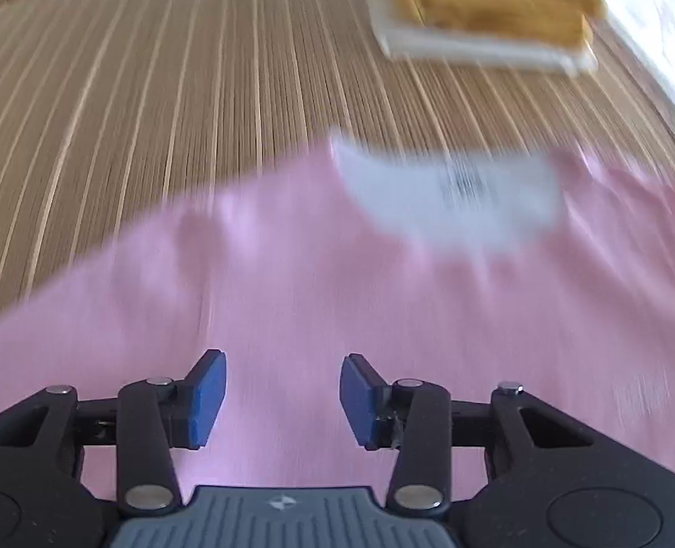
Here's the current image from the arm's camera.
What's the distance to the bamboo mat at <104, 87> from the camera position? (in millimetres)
Around 273 mm.
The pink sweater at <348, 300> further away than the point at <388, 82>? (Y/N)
N
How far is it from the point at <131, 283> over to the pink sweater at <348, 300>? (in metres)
Around 0.097 m.
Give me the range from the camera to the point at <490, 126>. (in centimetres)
Maybe 25.4 cm.
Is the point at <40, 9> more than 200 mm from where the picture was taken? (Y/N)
Y
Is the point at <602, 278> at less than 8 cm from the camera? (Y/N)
N
